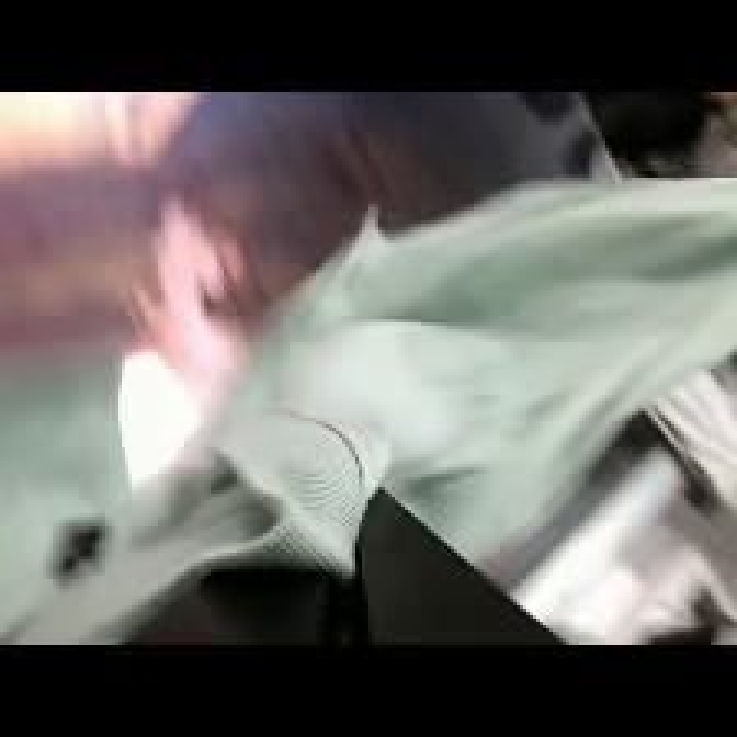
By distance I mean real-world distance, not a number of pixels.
1. I want to know how far the spot at pixel (567, 531) is from the spot at pixel (241, 264). No need to be exact. Tell me briefly.
It comes to 43 centimeters.
2. The spot at pixel (129, 478) or the spot at pixel (603, 143): which one is nearer the camera? Tell me briefly.
The spot at pixel (129, 478) is nearer.
3. Of the two, the spot at pixel (21, 580) and the spot at pixel (241, 264), which is closest to the camera? Tell me briefly.
It looks like the spot at pixel (21, 580) is nearer.
4. Compute the depth difference, the spot at pixel (393, 225) minus the spot at pixel (162, 360). No need to be exact. Tell me briefly.
20 centimeters.
